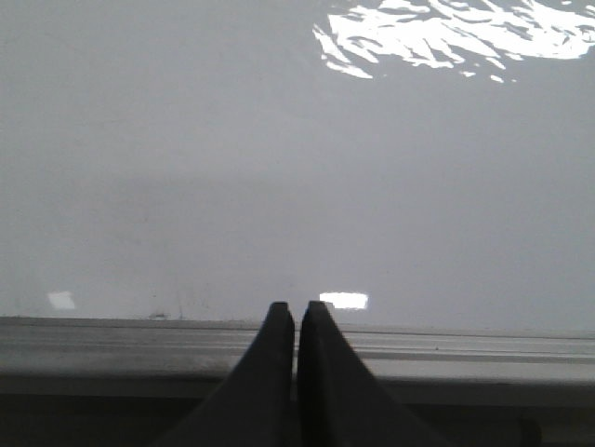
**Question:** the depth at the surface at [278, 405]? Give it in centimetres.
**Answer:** It's roughly 7.0cm from the lens.

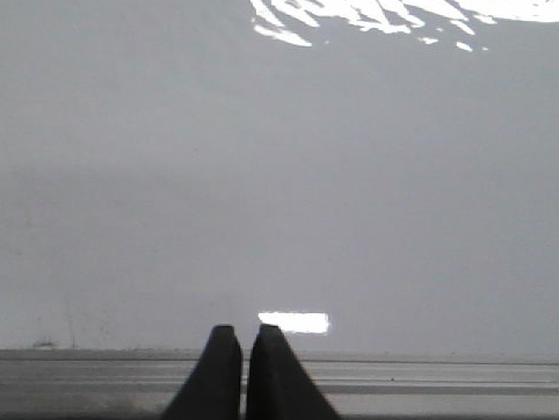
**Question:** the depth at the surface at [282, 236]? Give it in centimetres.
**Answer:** It's roughly 16.7cm from the lens.

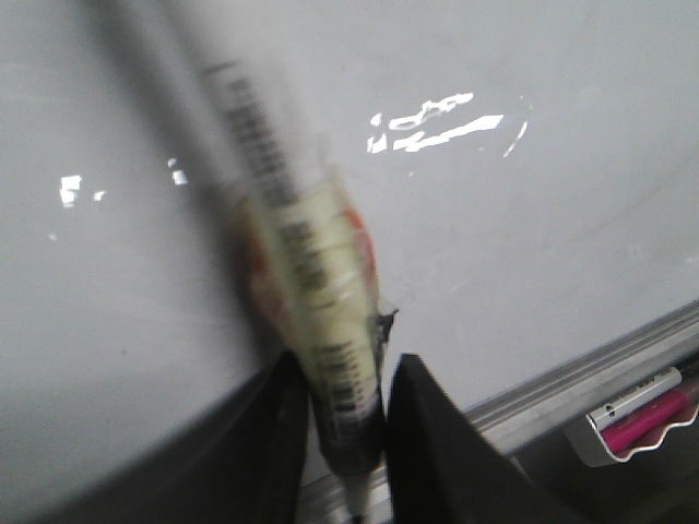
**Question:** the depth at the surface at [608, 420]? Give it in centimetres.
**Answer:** It's roughly 36.7cm from the lens.

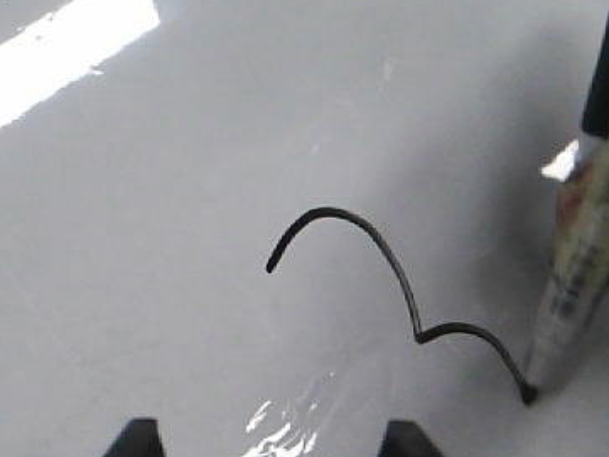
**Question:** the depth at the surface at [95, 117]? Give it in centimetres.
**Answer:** It's roughly 23.4cm from the lens.

